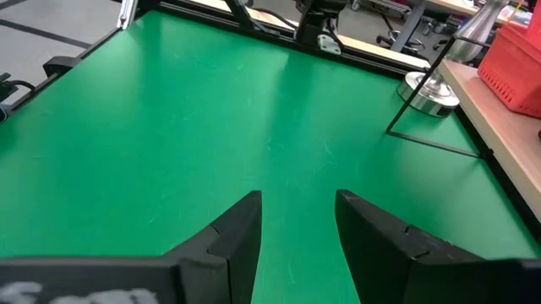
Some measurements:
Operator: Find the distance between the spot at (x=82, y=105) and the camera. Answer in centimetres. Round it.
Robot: 36 cm
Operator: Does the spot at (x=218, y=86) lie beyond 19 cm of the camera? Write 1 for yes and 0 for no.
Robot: 1
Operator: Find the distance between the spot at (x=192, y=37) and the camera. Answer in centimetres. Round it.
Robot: 56 cm
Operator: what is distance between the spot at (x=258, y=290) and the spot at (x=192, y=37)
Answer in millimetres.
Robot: 502 mm
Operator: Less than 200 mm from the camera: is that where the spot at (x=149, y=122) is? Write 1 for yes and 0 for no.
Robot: 0
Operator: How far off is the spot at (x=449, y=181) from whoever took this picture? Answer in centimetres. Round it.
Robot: 44 cm
